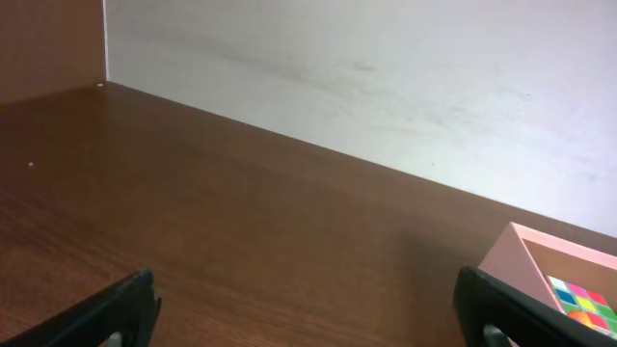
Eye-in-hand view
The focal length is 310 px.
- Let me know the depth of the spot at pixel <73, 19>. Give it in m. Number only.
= 0.567
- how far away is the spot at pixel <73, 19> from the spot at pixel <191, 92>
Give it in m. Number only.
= 0.232
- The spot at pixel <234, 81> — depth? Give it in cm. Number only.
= 61.8
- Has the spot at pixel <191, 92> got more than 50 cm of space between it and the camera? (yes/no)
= Yes.
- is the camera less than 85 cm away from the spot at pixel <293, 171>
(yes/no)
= Yes.
